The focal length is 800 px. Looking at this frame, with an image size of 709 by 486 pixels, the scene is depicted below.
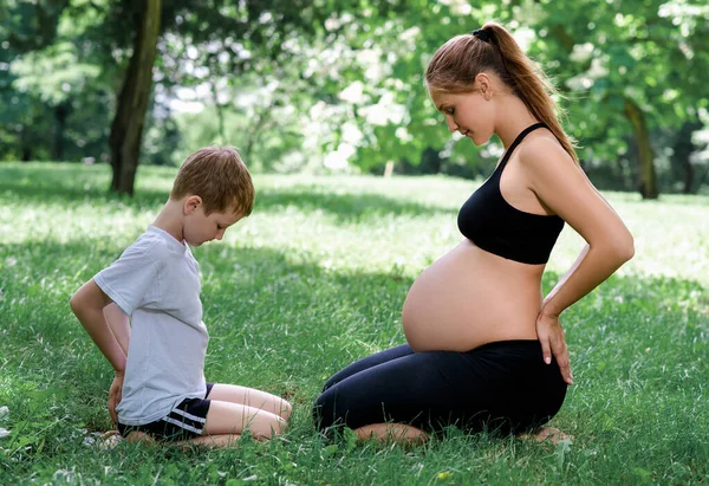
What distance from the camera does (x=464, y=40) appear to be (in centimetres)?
303

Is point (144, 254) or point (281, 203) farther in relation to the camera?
point (281, 203)

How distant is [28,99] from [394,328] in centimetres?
3828

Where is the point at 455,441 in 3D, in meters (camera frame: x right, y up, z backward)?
(0.38, -0.75, -2.99)

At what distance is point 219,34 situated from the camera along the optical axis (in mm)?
13914

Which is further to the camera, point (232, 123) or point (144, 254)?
point (232, 123)

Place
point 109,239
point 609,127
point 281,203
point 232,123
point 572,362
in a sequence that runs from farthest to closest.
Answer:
point 232,123
point 609,127
point 281,203
point 109,239
point 572,362

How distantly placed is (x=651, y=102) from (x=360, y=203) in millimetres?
11387

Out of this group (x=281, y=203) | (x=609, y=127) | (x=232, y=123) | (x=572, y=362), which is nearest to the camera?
(x=572, y=362)

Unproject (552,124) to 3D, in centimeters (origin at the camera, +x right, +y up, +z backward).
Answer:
(75, 45, -301)

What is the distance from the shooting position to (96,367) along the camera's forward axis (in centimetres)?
384

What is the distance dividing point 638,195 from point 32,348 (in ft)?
73.5

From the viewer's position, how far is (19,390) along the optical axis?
3.31m

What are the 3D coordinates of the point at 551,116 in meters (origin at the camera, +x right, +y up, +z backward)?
(0.75, 0.48, -3.02)

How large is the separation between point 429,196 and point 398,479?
12968 mm

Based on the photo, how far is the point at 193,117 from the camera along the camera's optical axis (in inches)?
2074

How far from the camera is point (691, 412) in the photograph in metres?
3.61

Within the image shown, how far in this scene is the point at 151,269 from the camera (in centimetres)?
291

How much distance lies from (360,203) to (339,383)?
9.47 meters

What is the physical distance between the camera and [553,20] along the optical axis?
13695 millimetres

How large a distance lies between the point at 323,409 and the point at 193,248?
4.57 metres

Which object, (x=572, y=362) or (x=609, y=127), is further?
(x=609, y=127)

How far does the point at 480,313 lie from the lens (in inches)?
117
